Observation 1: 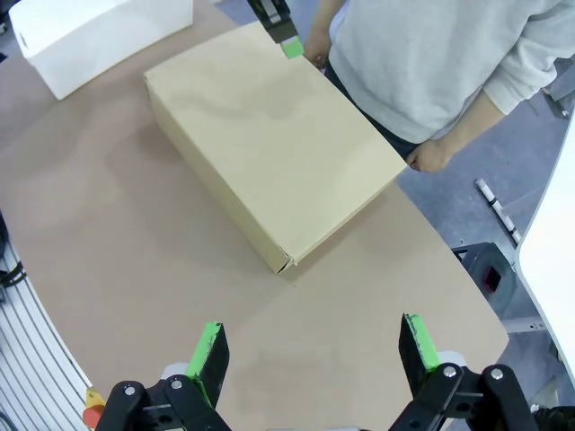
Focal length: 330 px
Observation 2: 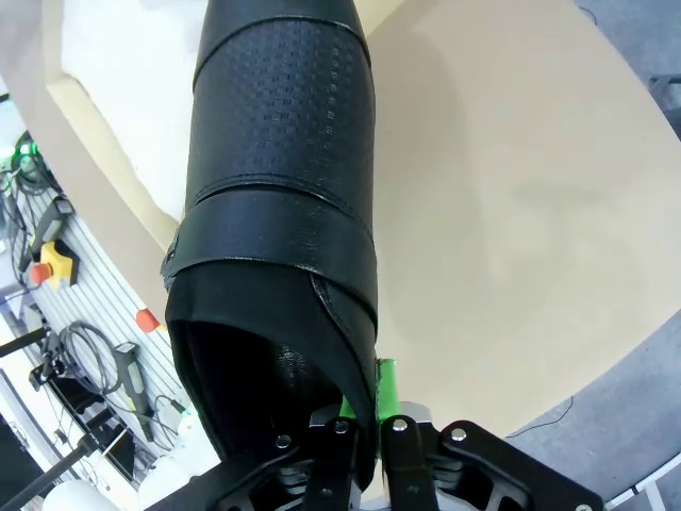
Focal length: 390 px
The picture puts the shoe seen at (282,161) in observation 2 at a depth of 10.5 centimetres.
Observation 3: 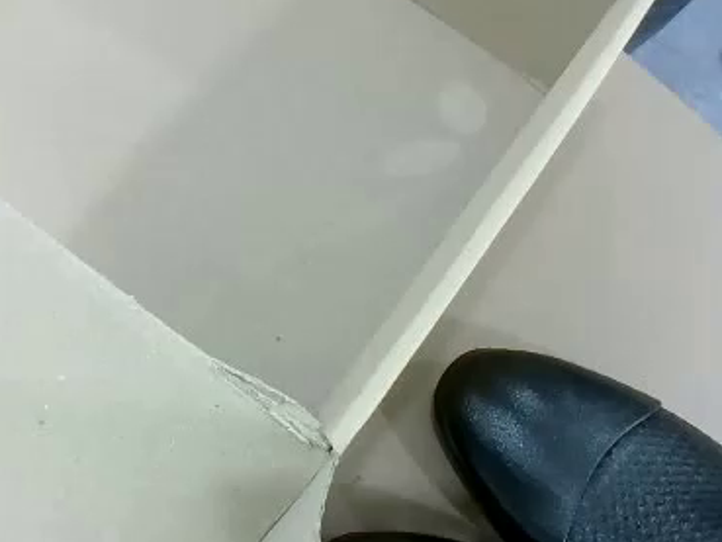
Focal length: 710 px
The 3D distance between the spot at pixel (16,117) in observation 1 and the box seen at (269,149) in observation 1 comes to 54.8 centimetres.
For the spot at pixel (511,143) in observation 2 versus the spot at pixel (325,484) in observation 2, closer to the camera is the spot at pixel (325,484) in observation 2.
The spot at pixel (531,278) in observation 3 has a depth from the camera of 30.3 centimetres.
